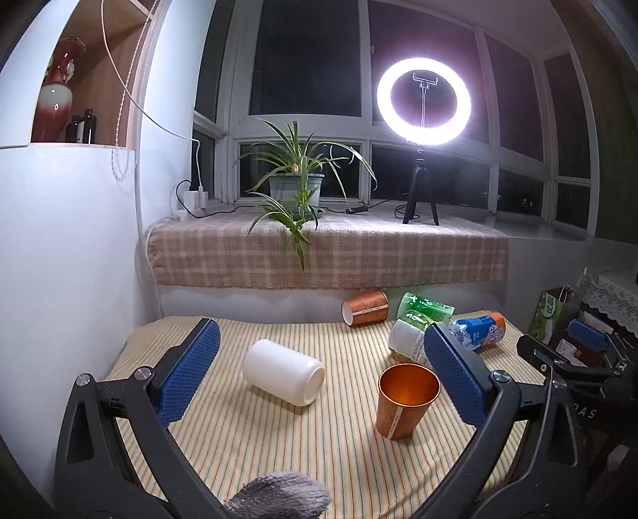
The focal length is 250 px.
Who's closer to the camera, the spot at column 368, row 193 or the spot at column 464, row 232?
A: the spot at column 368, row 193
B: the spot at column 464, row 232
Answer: B: the spot at column 464, row 232
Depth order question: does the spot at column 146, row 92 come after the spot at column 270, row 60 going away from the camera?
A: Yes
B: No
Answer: B: No
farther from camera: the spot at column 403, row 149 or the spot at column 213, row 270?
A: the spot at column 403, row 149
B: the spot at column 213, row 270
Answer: A: the spot at column 403, row 149
